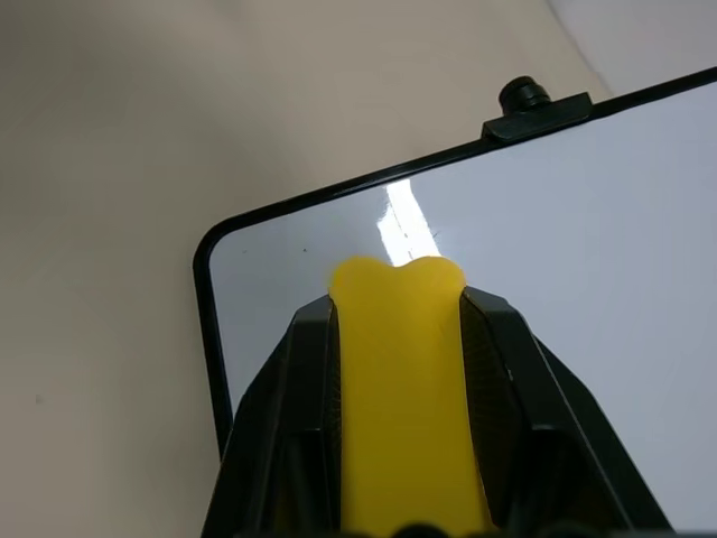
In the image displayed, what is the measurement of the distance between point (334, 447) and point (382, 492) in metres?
0.017

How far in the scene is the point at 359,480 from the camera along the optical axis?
7.8cm

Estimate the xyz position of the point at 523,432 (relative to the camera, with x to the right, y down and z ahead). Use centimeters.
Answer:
(2.4, 2.3, 6.3)

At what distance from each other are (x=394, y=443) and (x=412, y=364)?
15 millimetres

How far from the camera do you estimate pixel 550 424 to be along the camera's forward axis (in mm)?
62

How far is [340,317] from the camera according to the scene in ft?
0.299

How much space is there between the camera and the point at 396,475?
7.8 cm

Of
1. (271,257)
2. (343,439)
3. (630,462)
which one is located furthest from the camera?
(271,257)

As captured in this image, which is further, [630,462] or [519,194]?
[519,194]

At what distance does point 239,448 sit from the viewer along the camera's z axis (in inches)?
2.40

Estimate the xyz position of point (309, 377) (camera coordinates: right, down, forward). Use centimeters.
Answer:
(-0.7, 1.7, 7.1)

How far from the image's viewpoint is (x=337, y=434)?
7.4 centimetres

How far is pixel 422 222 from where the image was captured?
113mm

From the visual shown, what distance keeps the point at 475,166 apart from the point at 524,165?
1.3 centimetres

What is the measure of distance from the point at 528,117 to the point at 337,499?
0.347 feet

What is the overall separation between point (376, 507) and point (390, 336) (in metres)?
0.031

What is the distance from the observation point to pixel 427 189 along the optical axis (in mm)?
115

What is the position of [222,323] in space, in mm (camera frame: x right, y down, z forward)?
(-31, 13, 105)

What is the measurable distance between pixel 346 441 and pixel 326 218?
0.056 meters

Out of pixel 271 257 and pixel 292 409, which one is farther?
pixel 271 257

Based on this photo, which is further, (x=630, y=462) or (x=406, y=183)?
(x=406, y=183)

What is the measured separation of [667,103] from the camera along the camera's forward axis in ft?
0.377

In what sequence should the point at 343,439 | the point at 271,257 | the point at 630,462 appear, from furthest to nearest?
the point at 271,257 → the point at 343,439 → the point at 630,462
